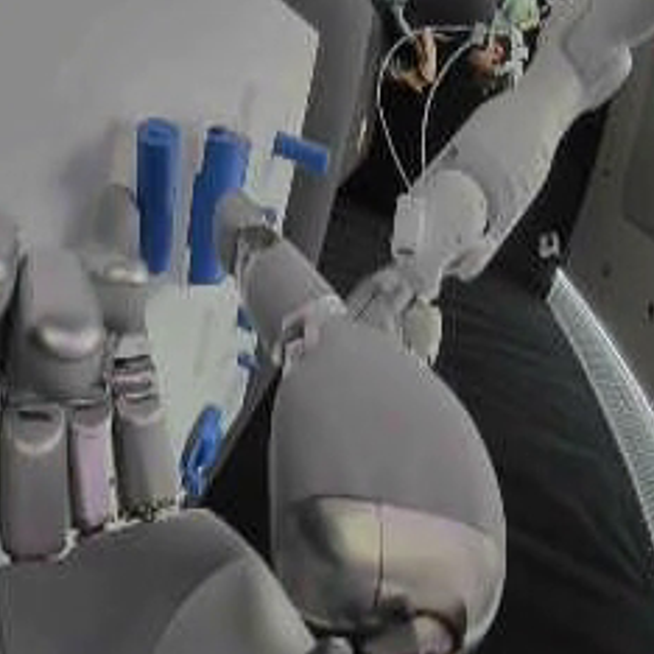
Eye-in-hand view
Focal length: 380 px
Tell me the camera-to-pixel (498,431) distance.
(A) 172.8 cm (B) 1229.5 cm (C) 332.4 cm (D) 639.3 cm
A
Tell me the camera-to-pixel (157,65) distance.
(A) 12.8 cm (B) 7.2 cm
A
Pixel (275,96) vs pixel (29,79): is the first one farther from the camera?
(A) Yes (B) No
A
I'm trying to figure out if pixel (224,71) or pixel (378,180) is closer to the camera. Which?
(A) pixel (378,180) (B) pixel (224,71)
B
